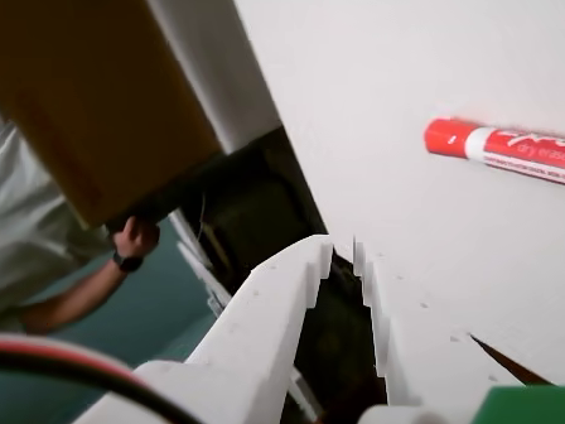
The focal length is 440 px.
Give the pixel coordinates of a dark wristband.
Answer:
(128, 261)

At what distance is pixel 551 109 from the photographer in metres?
0.171

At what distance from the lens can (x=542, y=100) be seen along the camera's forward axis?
6.79 inches

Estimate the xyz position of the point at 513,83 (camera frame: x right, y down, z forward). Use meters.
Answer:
(0.101, -0.056, 0.180)

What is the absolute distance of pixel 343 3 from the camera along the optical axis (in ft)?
0.836

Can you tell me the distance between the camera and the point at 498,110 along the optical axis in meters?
0.195

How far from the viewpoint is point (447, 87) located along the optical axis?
0.217 m

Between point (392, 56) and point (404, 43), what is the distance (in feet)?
0.045

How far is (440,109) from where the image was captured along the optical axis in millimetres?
231

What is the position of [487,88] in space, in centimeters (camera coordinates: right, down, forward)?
(9.6, -5.7, 19.4)

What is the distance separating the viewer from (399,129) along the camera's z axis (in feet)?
0.897

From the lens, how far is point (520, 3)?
0.158 metres
